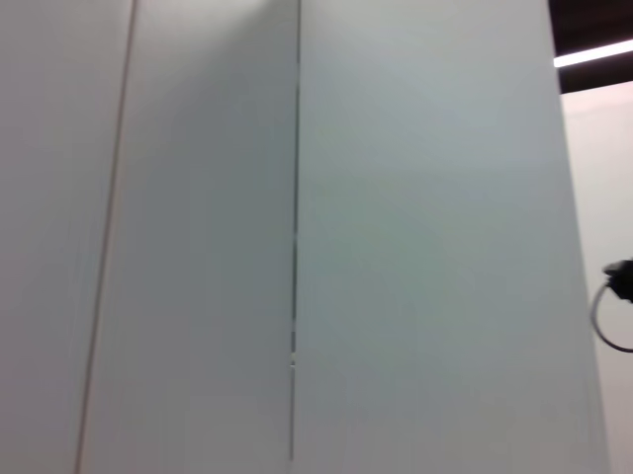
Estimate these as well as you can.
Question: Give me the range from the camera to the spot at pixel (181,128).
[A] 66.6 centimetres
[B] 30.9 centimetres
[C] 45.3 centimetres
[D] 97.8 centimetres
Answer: [A] 66.6 centimetres

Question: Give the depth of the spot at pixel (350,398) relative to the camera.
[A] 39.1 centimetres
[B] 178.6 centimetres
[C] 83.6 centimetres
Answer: [C] 83.6 centimetres

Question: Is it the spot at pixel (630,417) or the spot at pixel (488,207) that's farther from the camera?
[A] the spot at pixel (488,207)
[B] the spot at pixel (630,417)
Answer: [B] the spot at pixel (630,417)

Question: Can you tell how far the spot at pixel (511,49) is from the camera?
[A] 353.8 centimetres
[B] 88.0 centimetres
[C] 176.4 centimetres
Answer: [B] 88.0 centimetres

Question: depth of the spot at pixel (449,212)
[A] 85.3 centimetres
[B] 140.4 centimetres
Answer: [A] 85.3 centimetres

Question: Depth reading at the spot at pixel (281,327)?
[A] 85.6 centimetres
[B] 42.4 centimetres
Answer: [A] 85.6 centimetres

